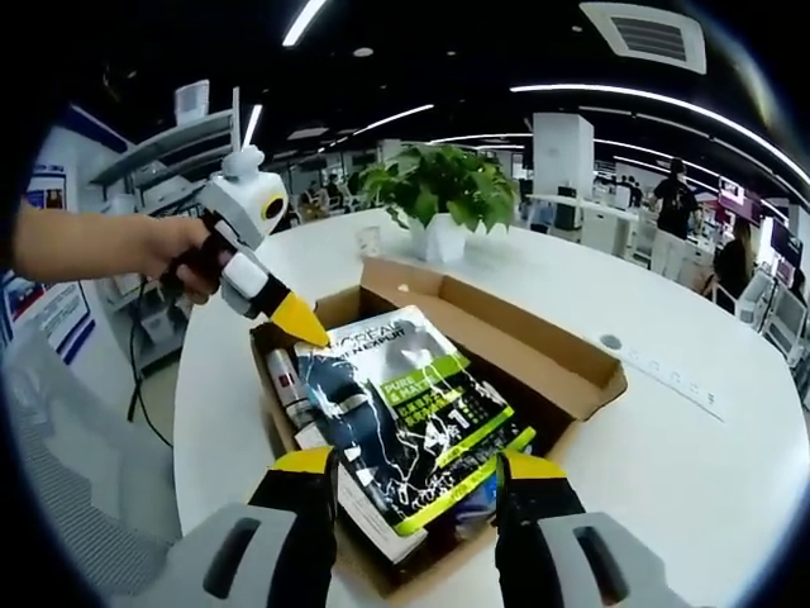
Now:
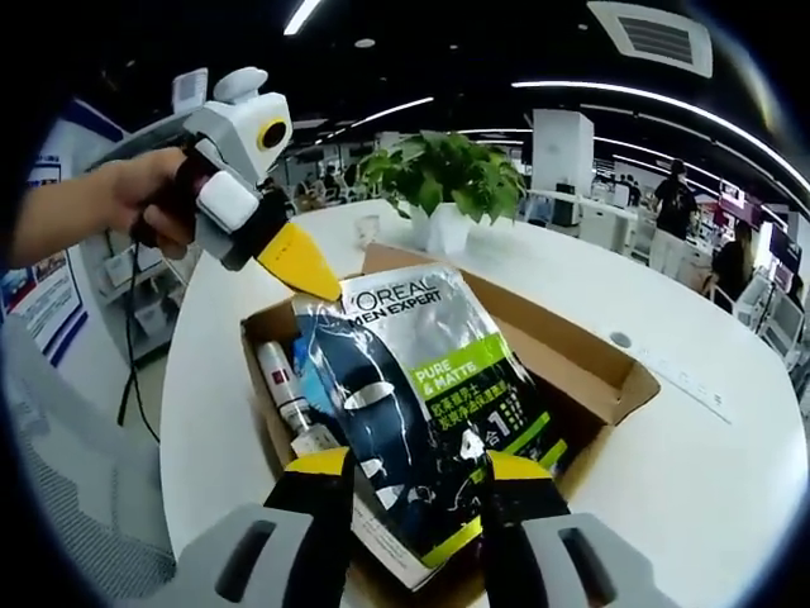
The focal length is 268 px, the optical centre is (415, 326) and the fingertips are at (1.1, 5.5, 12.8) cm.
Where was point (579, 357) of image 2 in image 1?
[565, 360]
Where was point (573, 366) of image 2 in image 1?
[559, 368]
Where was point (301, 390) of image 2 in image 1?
[306, 392]
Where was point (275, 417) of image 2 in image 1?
[281, 415]
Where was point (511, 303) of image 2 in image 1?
[501, 309]
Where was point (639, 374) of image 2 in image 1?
[618, 373]
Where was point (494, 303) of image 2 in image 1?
[484, 309]
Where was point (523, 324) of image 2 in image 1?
[511, 329]
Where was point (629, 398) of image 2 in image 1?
[604, 395]
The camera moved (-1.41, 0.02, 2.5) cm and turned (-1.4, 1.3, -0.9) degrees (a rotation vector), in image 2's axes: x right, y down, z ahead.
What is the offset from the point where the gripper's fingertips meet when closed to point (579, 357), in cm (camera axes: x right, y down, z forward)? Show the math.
Match in image 1: (565, 360)
Lens distortion: too large to triangulate
Depth ≈ 26.5 cm
Right of the camera ≈ 18.7 cm
Down from the camera ≈ 3.6 cm
Offset = (right, down, depth) − fingertips = (18.7, 3.6, 26.5) − (1.1, 5.5, 12.8) = (17.6, -1.9, 13.7) cm
Between the fingers? no
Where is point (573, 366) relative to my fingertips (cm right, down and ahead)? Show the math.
Match in image 1: (559, 368)
Lens distortion: too large to triangulate
Depth ≈ 25.9 cm
Right of the camera ≈ 17.6 cm
Down from the camera ≈ 4.5 cm
Offset = (right, down, depth) − fingertips = (17.6, 4.5, 25.9) − (1.1, 5.5, 12.8) = (16.5, -1.0, 13.1) cm
Between the fingers? no
